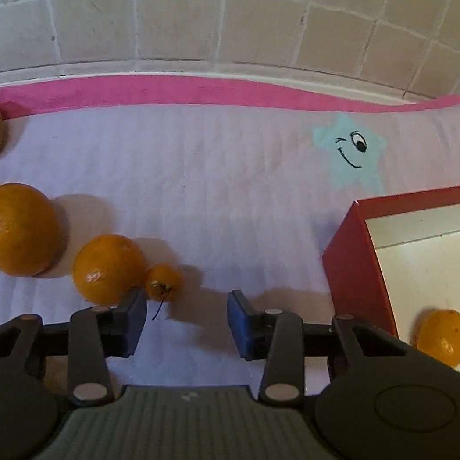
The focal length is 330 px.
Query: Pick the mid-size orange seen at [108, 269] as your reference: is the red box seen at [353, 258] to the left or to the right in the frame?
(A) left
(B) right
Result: (B) right
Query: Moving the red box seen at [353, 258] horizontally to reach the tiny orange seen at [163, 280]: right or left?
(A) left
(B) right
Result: (A) left
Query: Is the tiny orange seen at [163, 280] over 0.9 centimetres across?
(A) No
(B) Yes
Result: (B) Yes
